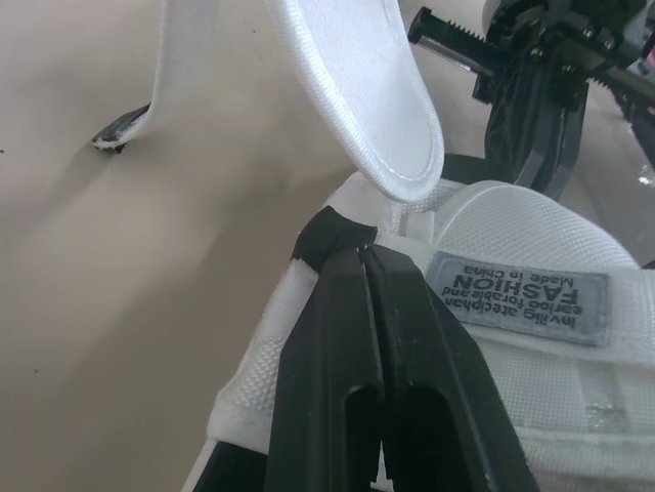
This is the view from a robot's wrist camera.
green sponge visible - No
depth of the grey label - 8.9 centimeters
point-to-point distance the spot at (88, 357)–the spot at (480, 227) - 10.4 centimeters
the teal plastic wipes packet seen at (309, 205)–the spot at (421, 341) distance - Can't see any teal plastic wipes packet
